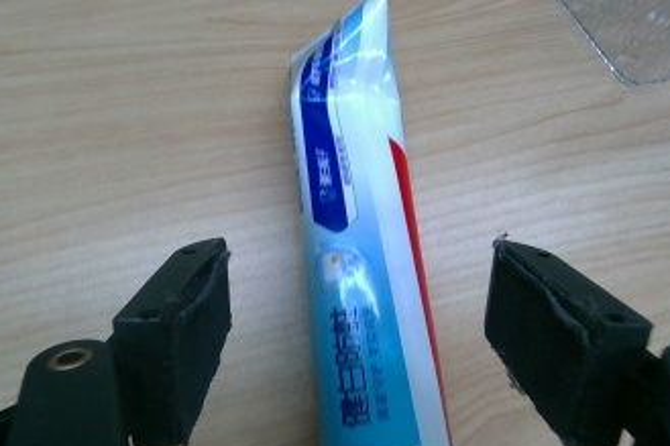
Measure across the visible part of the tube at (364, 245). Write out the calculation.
Actual size: about 3.8 cm
Edges: (306, 251), (420, 241)
Size in pixels = sqrt((420 - 306)^2 + (251 - 241)^2) = 114 px
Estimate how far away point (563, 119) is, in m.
0.209
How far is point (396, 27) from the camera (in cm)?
23.2
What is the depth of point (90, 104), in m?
0.199
